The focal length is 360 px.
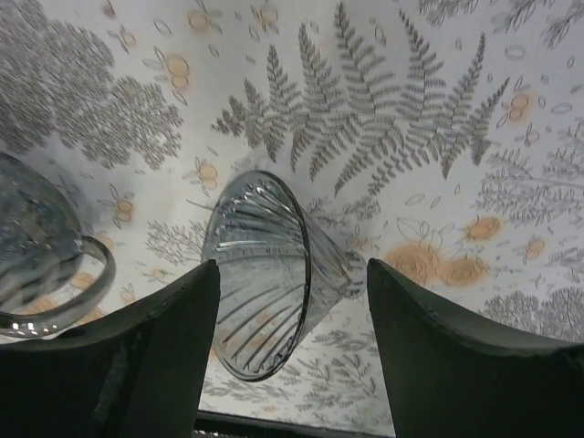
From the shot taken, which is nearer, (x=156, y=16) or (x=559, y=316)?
(x=156, y=16)

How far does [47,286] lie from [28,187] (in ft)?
0.189

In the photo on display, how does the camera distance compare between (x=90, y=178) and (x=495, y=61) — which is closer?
(x=495, y=61)

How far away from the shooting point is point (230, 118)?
19.5cm

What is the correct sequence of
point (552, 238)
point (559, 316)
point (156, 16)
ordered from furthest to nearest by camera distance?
point (559, 316) → point (552, 238) → point (156, 16)

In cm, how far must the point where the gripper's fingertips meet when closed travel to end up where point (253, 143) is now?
8.7

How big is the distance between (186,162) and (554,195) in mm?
230

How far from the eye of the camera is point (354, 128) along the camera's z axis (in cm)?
19.9

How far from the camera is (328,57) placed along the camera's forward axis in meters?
0.178

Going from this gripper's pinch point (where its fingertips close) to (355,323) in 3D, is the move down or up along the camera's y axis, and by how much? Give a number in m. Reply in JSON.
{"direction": "down", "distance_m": 0.063}

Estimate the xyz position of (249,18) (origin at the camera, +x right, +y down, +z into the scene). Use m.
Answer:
(-0.022, -0.097, 0.168)

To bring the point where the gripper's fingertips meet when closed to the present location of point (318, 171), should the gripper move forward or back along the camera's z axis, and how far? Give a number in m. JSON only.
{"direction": "forward", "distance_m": 0.065}

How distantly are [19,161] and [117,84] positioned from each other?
0.080m

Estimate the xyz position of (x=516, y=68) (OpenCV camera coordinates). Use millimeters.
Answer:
(114, -79, 182)

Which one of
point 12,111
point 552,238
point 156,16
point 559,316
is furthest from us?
point 559,316

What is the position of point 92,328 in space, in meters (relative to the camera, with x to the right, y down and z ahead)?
(-0.045, 0.024, 0.079)

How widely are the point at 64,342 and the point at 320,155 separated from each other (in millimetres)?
166

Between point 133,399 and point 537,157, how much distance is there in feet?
0.776

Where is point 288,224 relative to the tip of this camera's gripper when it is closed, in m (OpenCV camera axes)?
(-0.003, -0.019, 0.076)

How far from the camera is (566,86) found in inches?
7.37

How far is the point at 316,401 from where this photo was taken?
0.357m

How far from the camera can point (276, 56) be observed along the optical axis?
0.178m

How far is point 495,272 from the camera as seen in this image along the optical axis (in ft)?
0.857

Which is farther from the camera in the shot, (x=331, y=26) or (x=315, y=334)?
(x=315, y=334)

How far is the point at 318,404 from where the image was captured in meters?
0.361

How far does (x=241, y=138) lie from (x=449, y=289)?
0.624 ft

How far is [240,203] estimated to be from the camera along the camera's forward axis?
0.733ft
